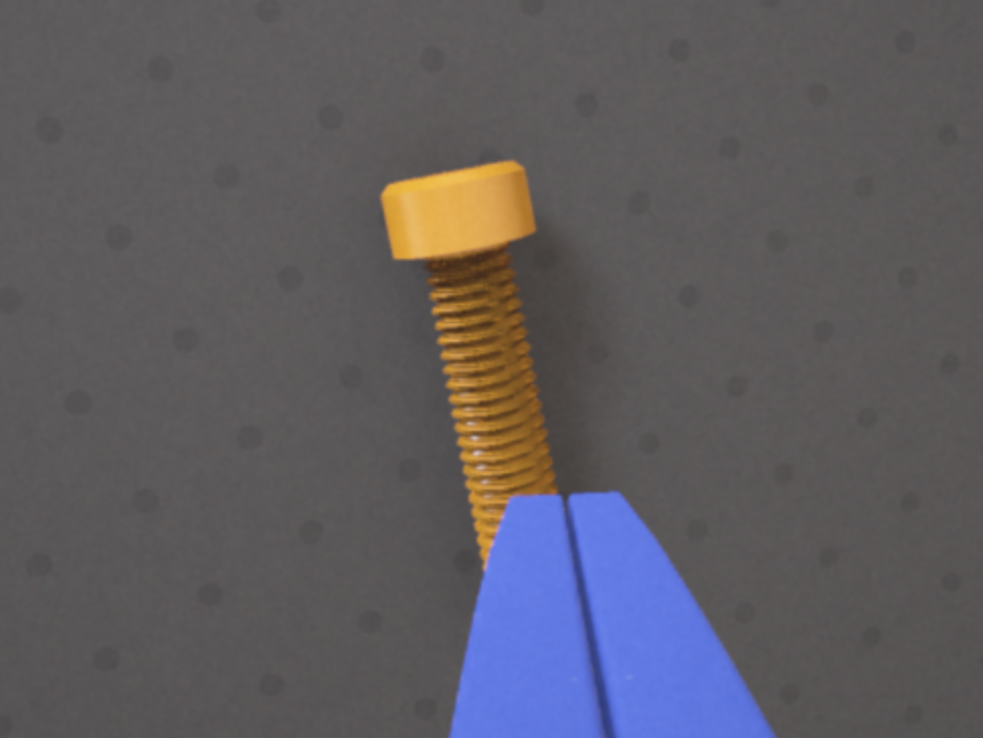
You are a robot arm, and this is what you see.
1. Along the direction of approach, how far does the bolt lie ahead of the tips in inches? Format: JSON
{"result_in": 3.9}
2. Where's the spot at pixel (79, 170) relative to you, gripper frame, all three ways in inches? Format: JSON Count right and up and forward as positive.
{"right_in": -3.6, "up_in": 0.1, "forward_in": 4.7}
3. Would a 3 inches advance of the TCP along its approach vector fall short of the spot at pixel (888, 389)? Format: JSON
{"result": true}
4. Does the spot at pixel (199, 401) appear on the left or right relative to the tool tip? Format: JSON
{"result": "left"}
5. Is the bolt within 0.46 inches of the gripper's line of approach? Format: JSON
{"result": false}
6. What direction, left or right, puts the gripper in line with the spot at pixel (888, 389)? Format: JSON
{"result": "right"}
